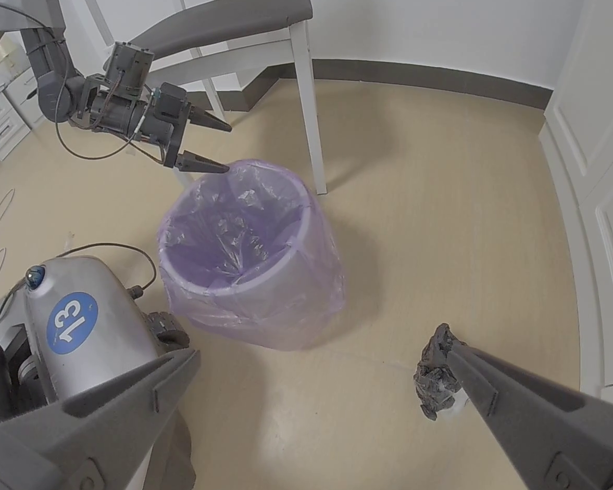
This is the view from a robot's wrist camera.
Looking at point (202, 22) and point (493, 102), the one further back is point (493, 102).
From the viewpoint of this photo, point (564, 276) is 18 inches away.
Between point (389, 281) and point (279, 433), the one more in the foreground is point (279, 433).
The camera sees point (262, 254) at a depth of 18 inches.
Point (226, 55) lies at roughly 15 inches from the camera.
The distance from point (279, 433) to point (202, 22) is 29 inches.
